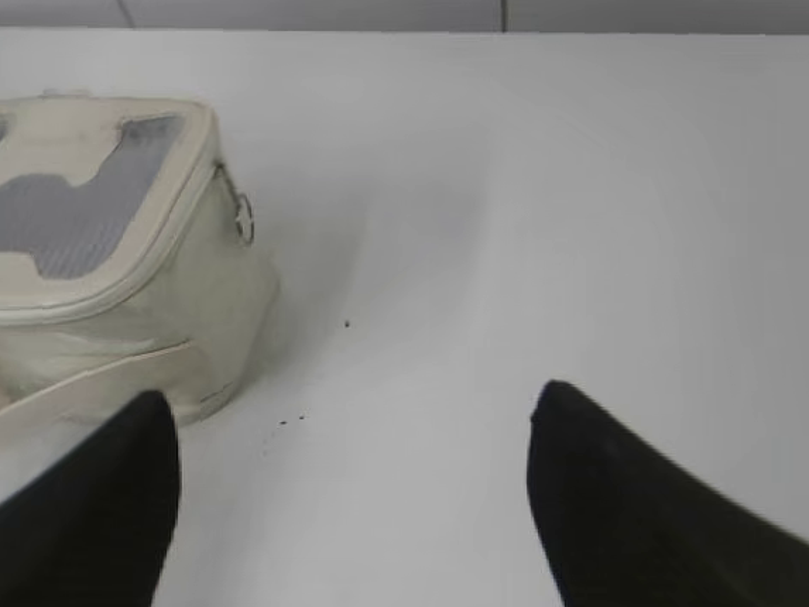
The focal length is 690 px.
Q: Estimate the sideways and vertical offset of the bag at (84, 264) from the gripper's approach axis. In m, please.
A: 0.120 m left, 0.044 m down
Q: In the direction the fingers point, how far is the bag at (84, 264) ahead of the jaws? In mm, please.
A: 200 mm
